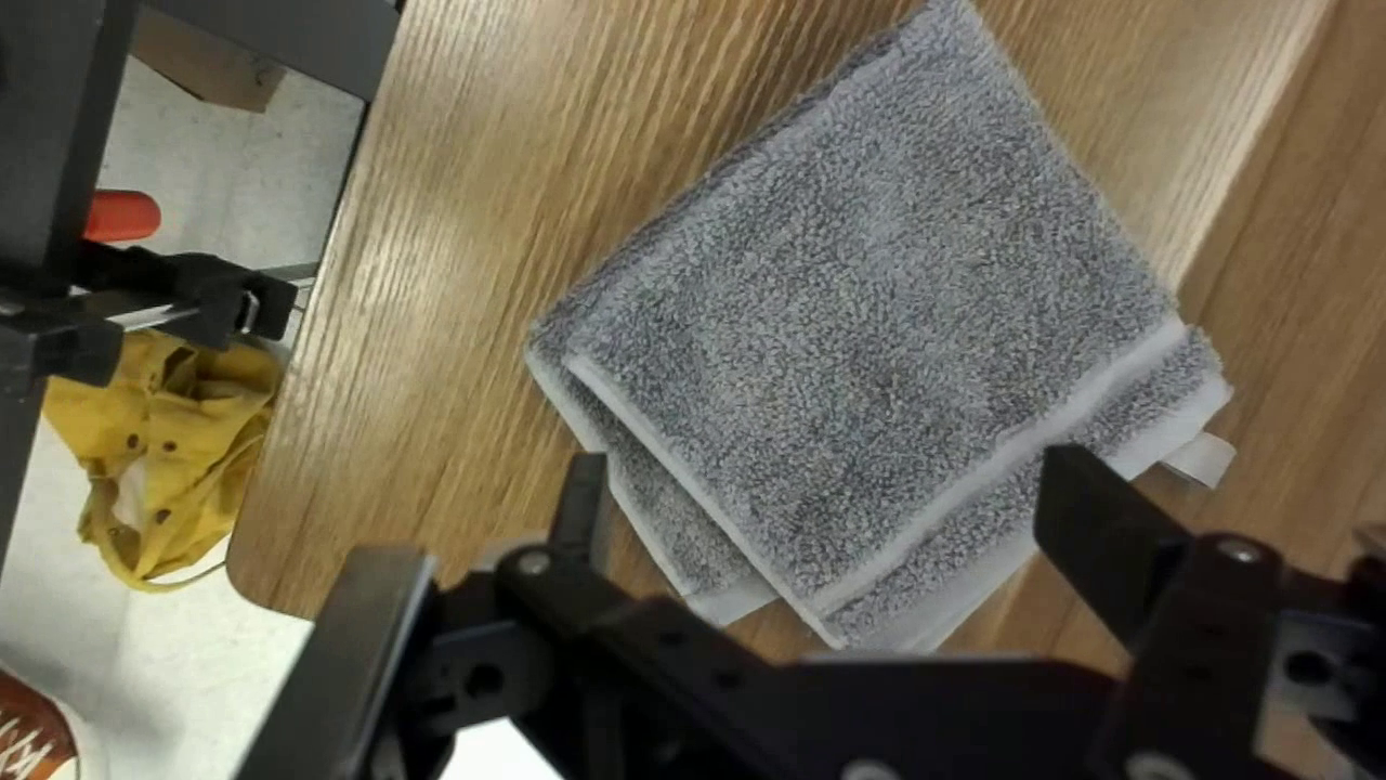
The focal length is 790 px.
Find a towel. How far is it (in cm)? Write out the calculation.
Pixel: (865, 294)
Endpoints: (643, 543), (1110, 209)
Apparent size = sqrt((1110 - 643)^2 + (543 - 209)^2) = 574 px
Physical size: about 18.1 cm
Distance from the camera = focal length * physical size / apparent size = 790 * 18.1 / 574 = 24.9 cm
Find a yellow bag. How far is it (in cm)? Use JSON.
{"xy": [179, 456], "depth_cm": 78.7}
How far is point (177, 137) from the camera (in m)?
0.915
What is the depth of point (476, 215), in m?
0.256
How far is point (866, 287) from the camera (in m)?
0.240
